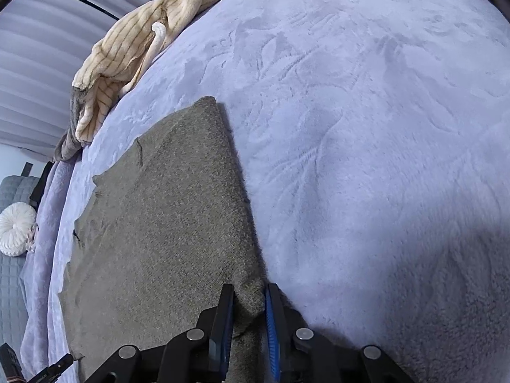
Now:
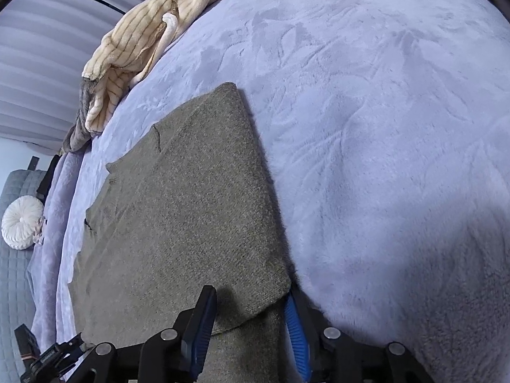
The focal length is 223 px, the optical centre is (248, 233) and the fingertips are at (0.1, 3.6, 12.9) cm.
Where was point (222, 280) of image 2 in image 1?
[207, 299]
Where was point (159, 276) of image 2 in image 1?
[141, 294]
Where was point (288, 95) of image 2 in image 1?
[265, 110]
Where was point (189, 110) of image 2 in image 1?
[168, 125]
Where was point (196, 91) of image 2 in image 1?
[178, 105]
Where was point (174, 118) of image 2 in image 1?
[155, 133]
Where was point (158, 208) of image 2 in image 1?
[139, 226]
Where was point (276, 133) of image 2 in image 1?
[252, 151]
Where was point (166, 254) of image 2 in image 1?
[147, 272]
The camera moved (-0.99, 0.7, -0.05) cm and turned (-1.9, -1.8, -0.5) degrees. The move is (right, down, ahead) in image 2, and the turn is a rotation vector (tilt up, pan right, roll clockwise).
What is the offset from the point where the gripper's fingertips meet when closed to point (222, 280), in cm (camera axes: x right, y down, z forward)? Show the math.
In image 1: (207, 299)
Lens distortion: too large to triangulate
Depth by eye ≈ 12.0 cm
Right of the camera = (x − centre x) × depth ÷ focal length = (222 − 248) × 12.0 ÷ 223 = -1.4 cm
Down from the camera = (y − centre y) × depth ÷ focal length = (280 − 233) × 12.0 ÷ 223 = 2.5 cm
Offset = (right, down, depth) − fingertips = (-1.4, 2.5, 12.0) − (0.1, 3.6, 12.9) = (-1.5, -1.1, -0.9) cm
Between the fingers? maybe
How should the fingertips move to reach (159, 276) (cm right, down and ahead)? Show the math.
In image 1: (141, 294)
Lens distortion: too large to triangulate
Depth by eye ≈ 15.4 cm
Right of the camera ≈ -6.6 cm
Down from the camera ≈ 3.2 cm
Offset = (right, down, depth) − fingertips = (-6.6, 3.2, 15.4) − (0.1, 3.6, 12.9) = (-6.7, -0.4, 2.5) cm
Between the fingers? no
